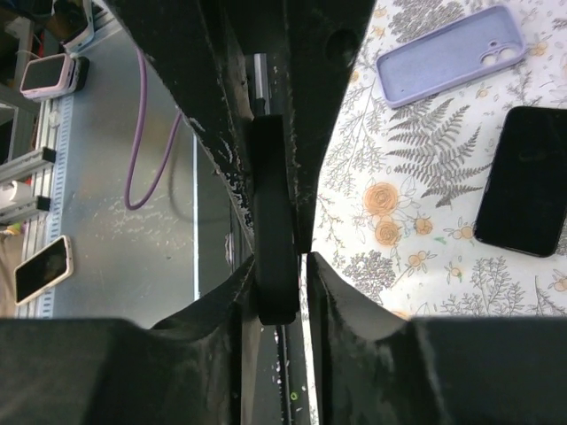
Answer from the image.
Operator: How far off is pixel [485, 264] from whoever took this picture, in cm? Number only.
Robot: 34.6
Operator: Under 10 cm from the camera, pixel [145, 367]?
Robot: Yes.
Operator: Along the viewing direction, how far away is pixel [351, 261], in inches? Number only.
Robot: 16.0
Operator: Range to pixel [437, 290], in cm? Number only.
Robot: 36.1
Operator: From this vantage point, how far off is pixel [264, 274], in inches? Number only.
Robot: 4.3
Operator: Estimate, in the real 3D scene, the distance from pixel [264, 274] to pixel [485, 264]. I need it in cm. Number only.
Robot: 31.5
